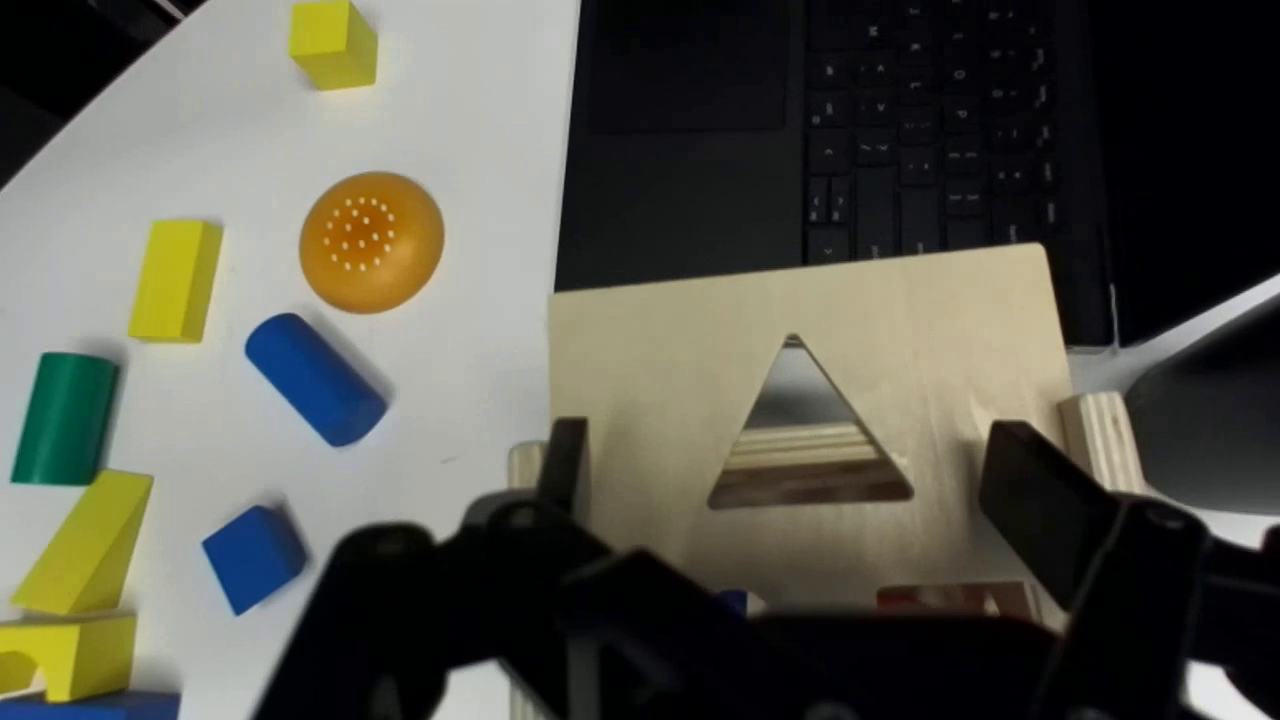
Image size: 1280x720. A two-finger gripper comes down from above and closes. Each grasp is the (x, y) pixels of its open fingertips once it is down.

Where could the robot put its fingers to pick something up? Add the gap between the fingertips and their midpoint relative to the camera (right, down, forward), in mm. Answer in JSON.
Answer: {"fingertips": [[285, 421], [363, 339]], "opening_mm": 51, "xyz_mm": [-146, 8, 335]}

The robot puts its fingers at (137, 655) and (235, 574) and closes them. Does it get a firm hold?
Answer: No

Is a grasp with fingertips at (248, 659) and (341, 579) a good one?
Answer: No

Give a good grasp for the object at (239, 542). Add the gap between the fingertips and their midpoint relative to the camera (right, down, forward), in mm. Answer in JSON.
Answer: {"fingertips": [[218, 592], [314, 525]], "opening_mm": 52, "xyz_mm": [-166, 86, 323]}

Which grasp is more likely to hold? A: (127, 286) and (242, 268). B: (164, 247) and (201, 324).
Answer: A

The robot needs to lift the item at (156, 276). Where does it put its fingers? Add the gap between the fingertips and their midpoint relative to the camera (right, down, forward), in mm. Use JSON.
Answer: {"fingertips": [[167, 364], [192, 209]], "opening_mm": 81, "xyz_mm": [-231, -39, 365]}

